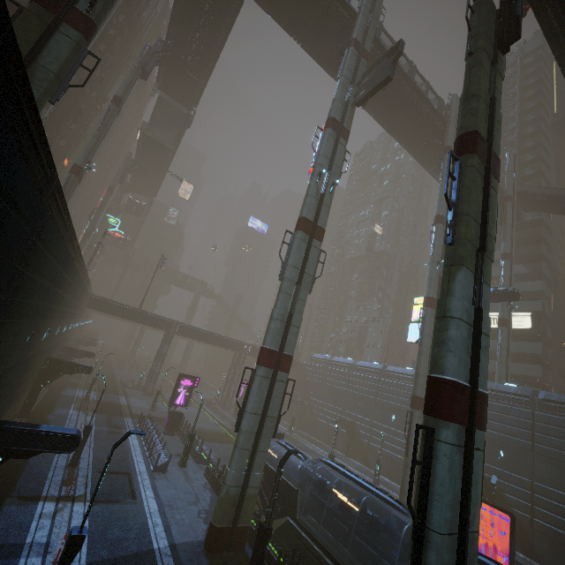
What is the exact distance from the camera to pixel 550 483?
24.7 m

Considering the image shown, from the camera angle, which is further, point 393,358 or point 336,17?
point 393,358

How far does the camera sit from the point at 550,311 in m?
40.7

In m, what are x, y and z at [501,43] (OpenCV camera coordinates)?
(9.04, -9.84, 11.64)

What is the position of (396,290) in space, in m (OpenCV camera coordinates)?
(26.73, 1.75, 66.06)

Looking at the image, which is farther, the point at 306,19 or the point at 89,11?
the point at 306,19

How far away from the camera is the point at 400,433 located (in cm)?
3662

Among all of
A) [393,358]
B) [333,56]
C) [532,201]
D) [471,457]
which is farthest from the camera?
[393,358]

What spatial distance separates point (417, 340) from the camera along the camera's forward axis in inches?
1047

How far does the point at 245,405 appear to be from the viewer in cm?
1582

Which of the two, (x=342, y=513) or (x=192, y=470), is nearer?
(x=342, y=513)

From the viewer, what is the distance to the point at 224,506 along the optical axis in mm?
14336

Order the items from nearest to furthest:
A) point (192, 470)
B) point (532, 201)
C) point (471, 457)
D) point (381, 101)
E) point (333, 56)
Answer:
1. point (471, 457)
2. point (192, 470)
3. point (333, 56)
4. point (381, 101)
5. point (532, 201)

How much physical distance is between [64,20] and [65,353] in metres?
34.0

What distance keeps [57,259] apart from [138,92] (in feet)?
244

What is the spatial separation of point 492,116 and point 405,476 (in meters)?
24.5

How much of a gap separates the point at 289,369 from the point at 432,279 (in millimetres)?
17877

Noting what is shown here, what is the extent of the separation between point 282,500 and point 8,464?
52.6ft

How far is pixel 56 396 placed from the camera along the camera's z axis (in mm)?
31000

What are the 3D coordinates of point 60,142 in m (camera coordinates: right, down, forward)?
(-27.85, -17.55, 35.44)

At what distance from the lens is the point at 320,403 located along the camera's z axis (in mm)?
49906

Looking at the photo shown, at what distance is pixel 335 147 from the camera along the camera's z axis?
21391 mm

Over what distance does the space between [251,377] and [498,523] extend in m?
29.6
